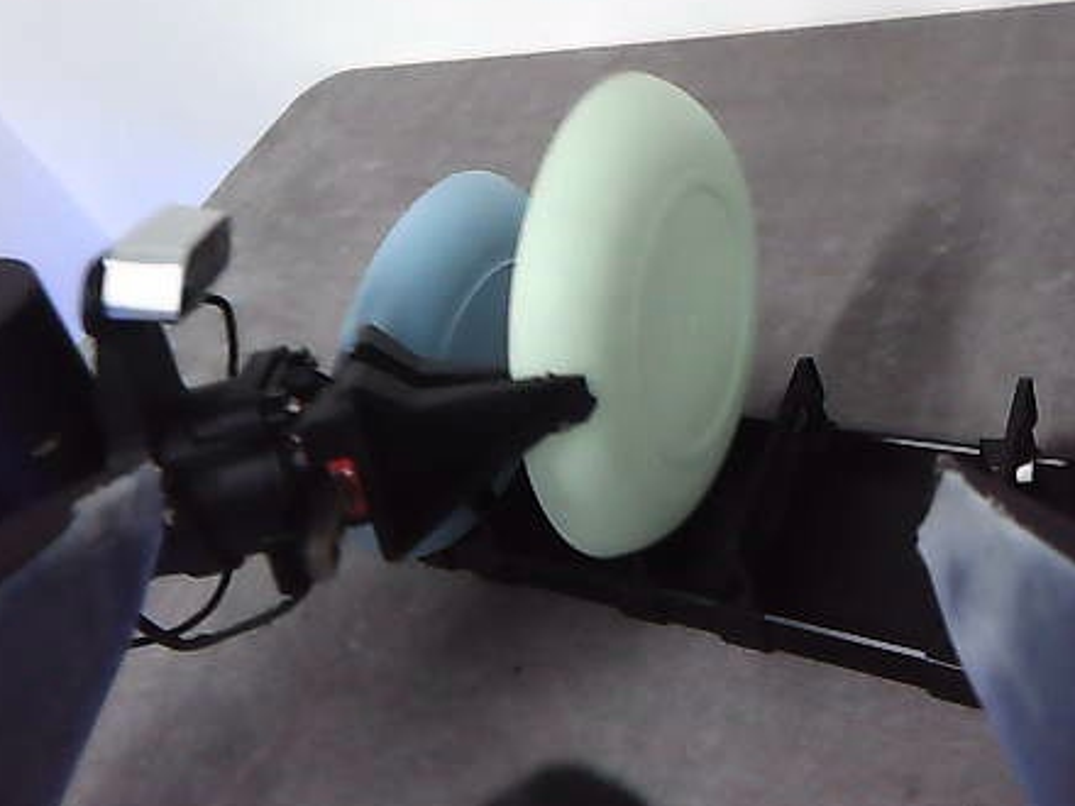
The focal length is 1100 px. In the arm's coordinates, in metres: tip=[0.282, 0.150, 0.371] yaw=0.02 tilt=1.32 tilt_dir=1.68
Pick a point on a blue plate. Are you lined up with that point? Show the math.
Blue plate: pixel (436, 282)
Going straight down, the gripper lands: below the image
Error right in the image ~ -0.110 m
Error up in the image ~ 0.293 m
Image right, in the arm's axes = (cos(yaw), sin(yaw)) = (cos(0.02), sin(0.02)) = (1.000, 0.020)
Image up, in the arm's axes = (-sin(yaw), cos(yaw)) = (-0.020, 1.000)
Move = error right * image right + error up * image up = -0.110 * (1.000, 0.020) + 0.293 * (-0.020, 1.000) = (-0.116, 0.291) m
Goal = tip + move = (0.282, 0.150) + (-0.116, 0.291) = (0.166, 0.441) m
Length of the move = sqrt((-0.116)**2 + 0.291**2) = 0.313 m
Lined up (within 0.02 m)? 0.313 >= 0.02, so no
